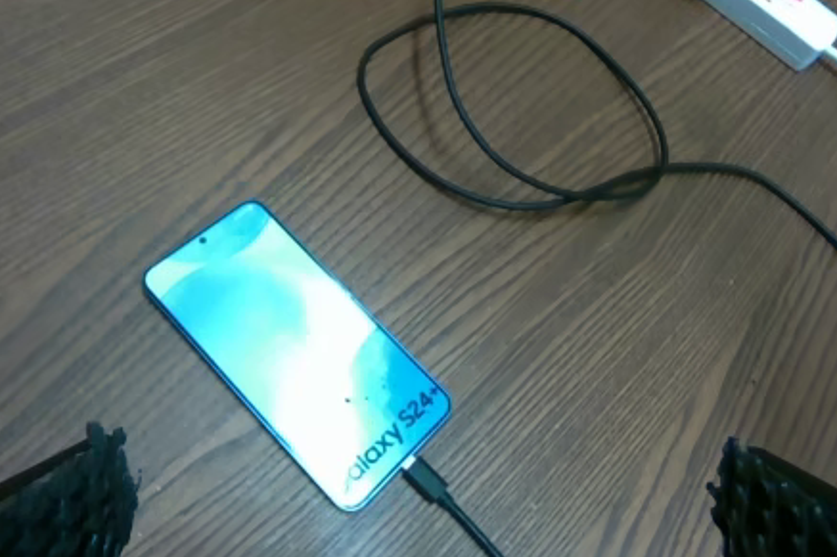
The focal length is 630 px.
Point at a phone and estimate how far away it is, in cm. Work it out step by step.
Pixel: (334, 385)
Edges: (192, 239), (403, 461)
Apparent span = sqrt((403 - 192)**2 + (461 - 239)**2) = 306 px
True span ~ 15.6 cm
Depth = focal length * true span / apparent span = 630 * 15.6 / 306 = 32.1 cm
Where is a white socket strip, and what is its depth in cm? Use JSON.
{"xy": [767, 4], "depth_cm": 49.1}
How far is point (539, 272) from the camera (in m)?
0.368
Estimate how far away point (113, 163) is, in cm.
34.4
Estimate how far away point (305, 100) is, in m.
0.388
